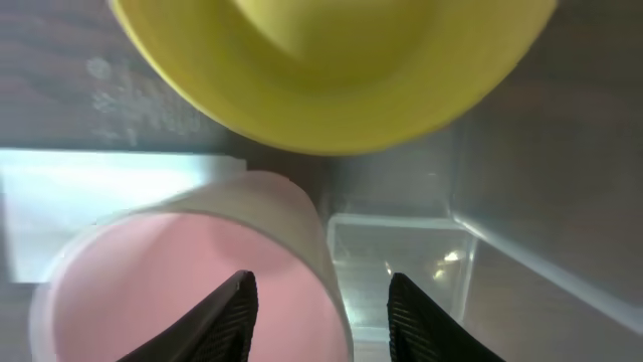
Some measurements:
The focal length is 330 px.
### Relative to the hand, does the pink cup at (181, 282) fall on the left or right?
left

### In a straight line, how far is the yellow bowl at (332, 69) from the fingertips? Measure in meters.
0.09 m

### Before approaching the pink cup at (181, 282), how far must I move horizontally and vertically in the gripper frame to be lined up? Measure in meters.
0.06 m left / 0.03 m down

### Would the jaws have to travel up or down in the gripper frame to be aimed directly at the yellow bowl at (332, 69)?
up

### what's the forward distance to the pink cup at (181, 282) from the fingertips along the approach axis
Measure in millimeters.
38 mm

